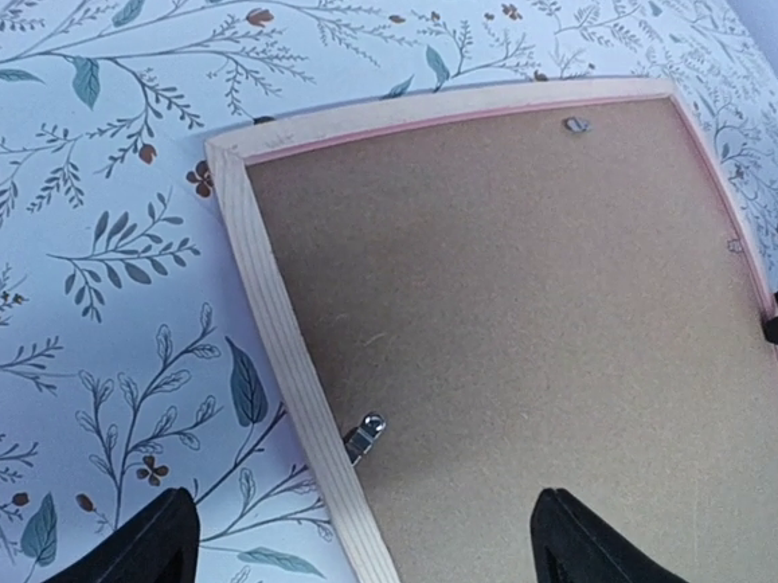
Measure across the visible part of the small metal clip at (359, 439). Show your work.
Real size ≈ 2.1 cm
Edge pixels: (346, 453), (382, 417)
Size in the image = √((382 − 346)² + (453 − 417)²) = 51 px
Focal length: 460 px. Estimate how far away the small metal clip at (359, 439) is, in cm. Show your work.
Distance = focal length × real size ÷ size in the image = 460 × 2.1 ÷ 51 = 18.9 cm
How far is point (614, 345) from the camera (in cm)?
21.6
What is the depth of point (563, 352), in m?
0.21
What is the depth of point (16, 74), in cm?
17.8
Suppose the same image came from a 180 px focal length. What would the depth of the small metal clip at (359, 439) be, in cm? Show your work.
Distance = focal length × real size ÷ size in the image = 180 × 2.1 ÷ 51 = 7.4 cm
